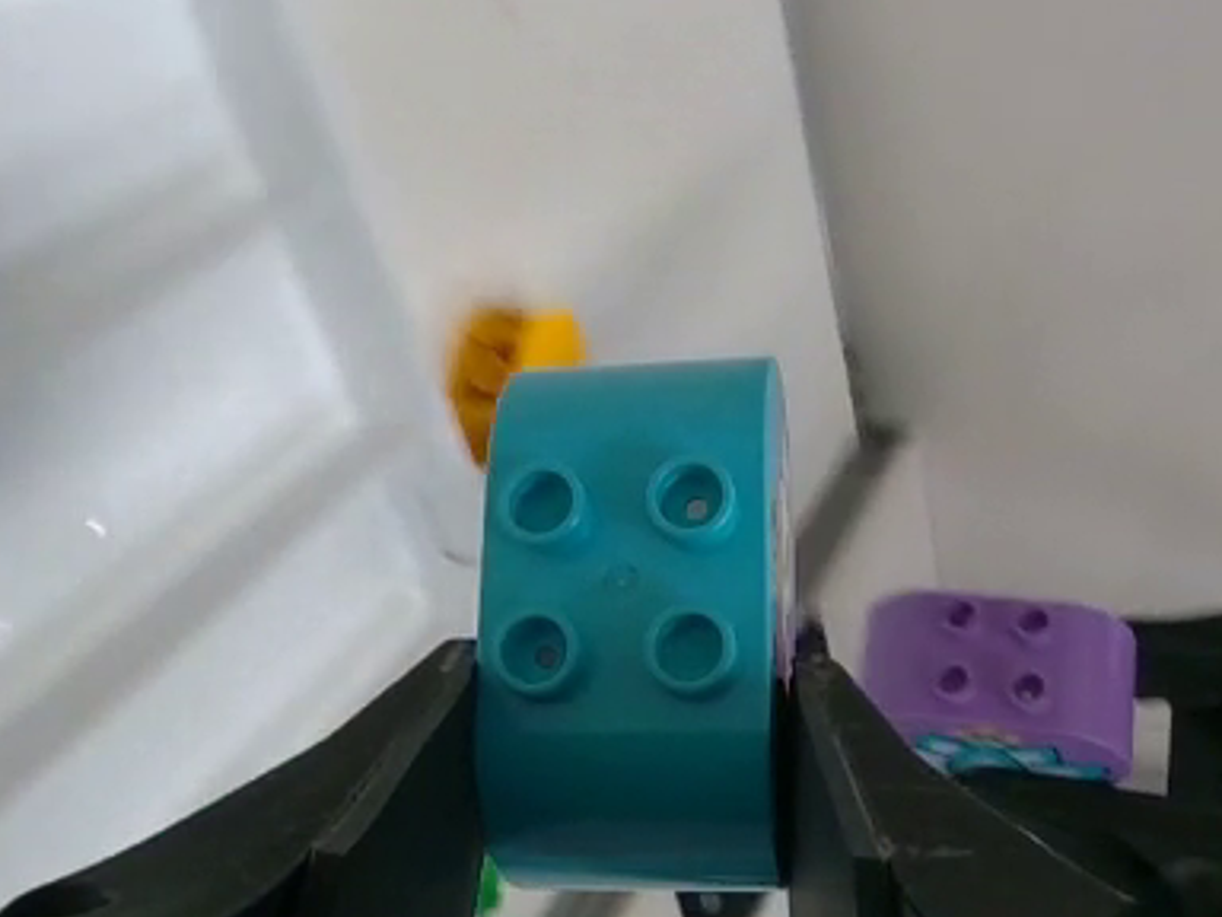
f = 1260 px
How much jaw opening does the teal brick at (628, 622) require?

Just about 3.3 cm.

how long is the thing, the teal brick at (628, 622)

close to 5.8 cm

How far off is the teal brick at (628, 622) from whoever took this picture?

13.4 cm from the camera.

